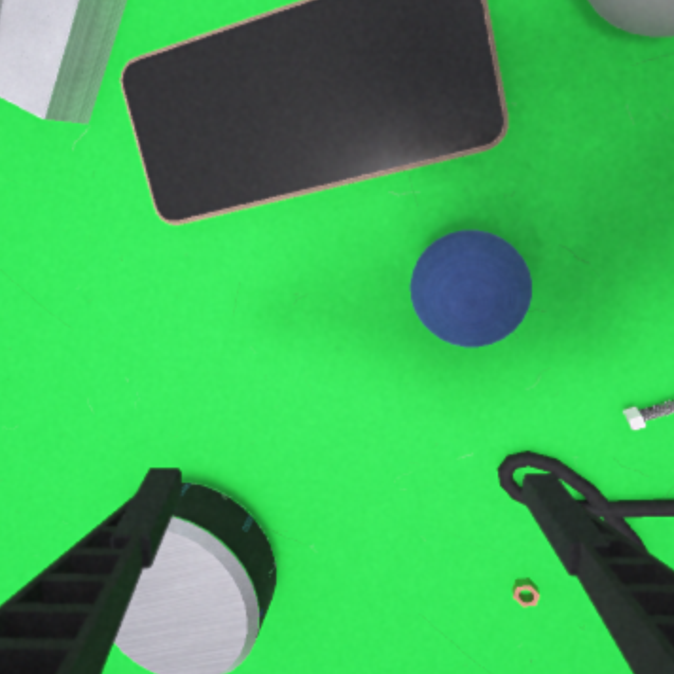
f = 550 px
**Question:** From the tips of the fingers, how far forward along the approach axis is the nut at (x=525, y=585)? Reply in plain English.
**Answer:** 3.0 inches more.

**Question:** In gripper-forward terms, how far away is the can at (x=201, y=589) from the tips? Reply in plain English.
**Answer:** 3.1 inches forward.

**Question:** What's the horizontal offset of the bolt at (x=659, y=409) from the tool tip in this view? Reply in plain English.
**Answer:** Probably 4.8 inches to the right.

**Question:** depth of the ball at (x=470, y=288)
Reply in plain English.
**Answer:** I'd estimate 7.1 inches.

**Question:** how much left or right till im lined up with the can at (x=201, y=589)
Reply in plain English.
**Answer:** 2.3 inches to the left, approximately.

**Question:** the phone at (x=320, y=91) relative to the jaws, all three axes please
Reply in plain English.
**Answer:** That's 0.3 inches to the left, 4.3 inches up and 3.7 inches forward.

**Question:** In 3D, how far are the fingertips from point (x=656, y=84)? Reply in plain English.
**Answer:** 6.8 inches.

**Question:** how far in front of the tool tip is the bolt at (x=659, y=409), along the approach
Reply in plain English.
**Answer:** About 2.6 inches.

